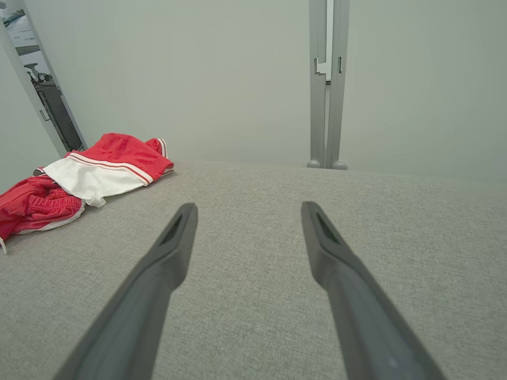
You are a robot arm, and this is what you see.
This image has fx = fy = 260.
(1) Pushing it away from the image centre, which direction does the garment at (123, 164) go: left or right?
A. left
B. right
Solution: A
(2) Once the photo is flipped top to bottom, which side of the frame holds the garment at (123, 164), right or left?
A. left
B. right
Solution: A
